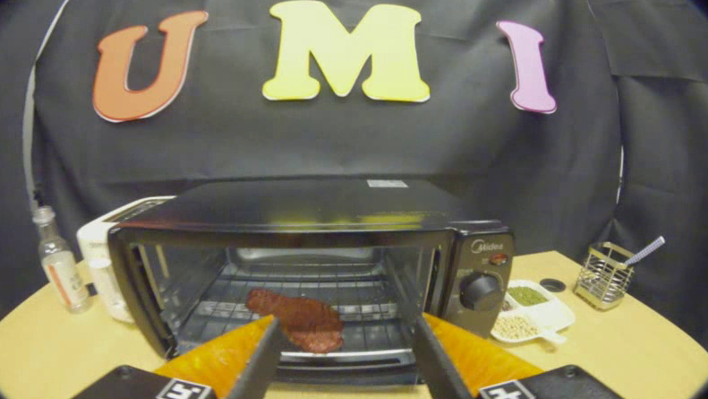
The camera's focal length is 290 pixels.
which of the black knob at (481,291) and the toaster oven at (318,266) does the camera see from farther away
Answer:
the toaster oven
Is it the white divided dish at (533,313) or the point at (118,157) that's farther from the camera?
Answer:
the point at (118,157)
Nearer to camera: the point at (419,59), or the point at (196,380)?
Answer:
the point at (196,380)
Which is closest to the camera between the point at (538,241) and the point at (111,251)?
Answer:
the point at (111,251)
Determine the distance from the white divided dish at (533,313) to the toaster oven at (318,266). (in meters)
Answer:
0.334 meters
